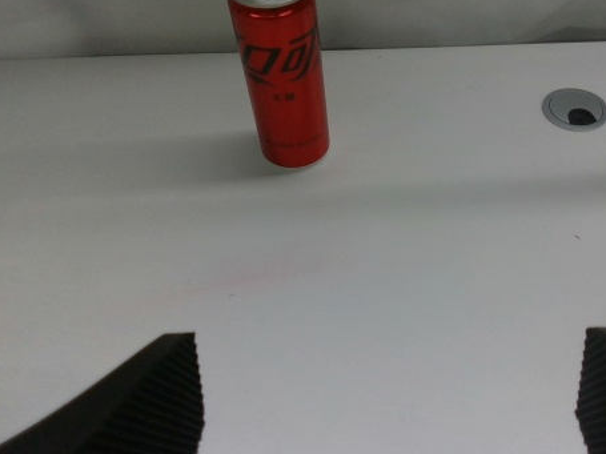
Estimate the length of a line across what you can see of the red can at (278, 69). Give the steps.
Actual span ≈ 5.5 cm
Edge pixels: (244, 73), (322, 65)
Apparent span = √((322 − 244)² + (73 − 65)²) = 78 px
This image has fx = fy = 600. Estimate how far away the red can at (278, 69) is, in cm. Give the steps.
Distance from the camera = focal length × actual span ÷ apparent span = 600 × 5.5 ÷ 78 = 42.3 cm
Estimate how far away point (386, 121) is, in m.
0.53
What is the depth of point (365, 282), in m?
0.41
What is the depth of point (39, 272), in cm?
42.6
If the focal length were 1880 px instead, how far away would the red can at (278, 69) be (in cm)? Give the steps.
Distance from the camera = focal length × actual span ÷ apparent span = 1880 × 5.5 ÷ 78 = 132.6 cm
